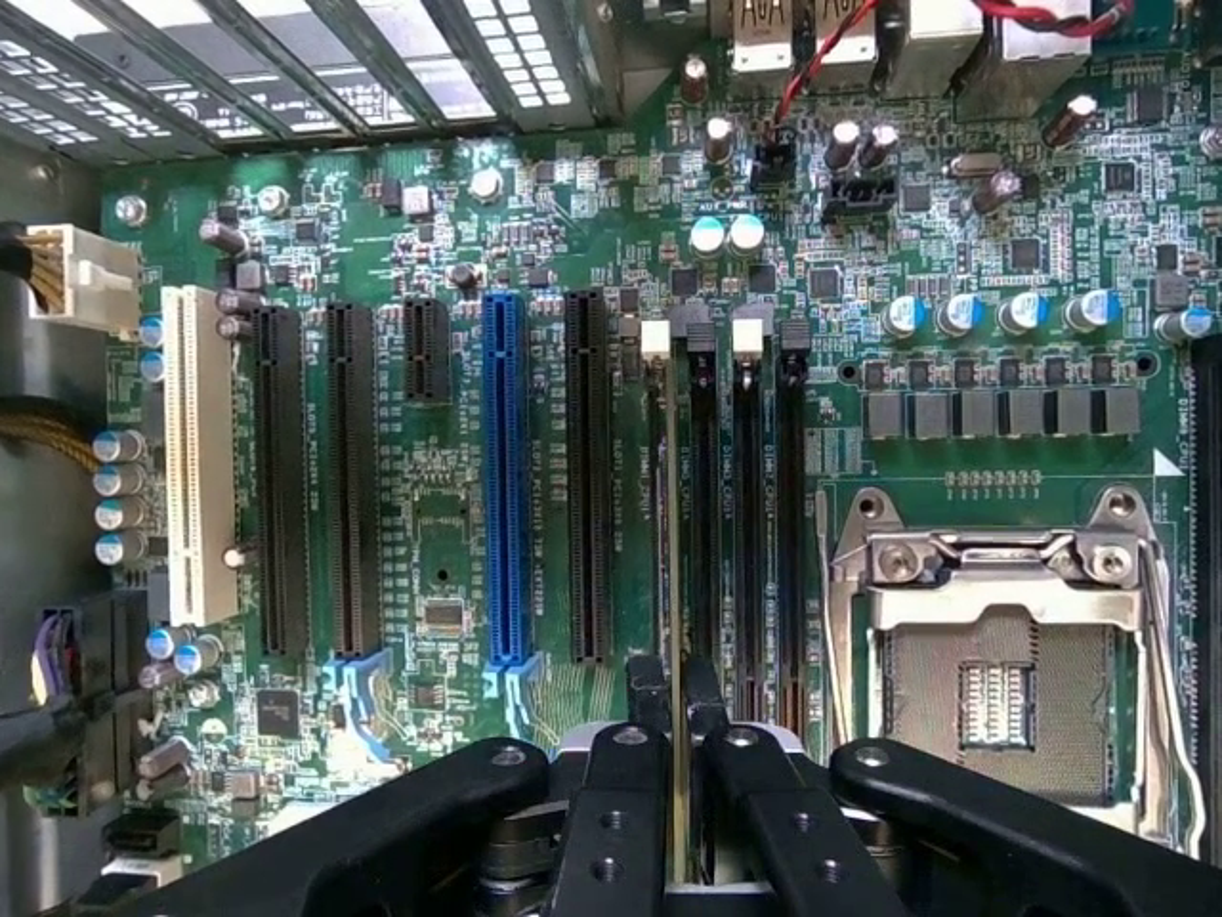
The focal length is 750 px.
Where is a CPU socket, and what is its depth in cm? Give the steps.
Position in the image: (993, 671)
Edges: (828, 667), (1171, 662)
Size in pixels = sqrt((1171 - 828)**2 + (667 - 662)**2) = 343 px
True size ~ 7.6 cm
Distance from the camera = focal length * true size / size in pixels = 750 * 7.6 / 343 = 16.6 cm
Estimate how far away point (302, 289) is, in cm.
19.8
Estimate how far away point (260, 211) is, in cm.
19.9
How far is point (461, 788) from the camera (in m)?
0.094
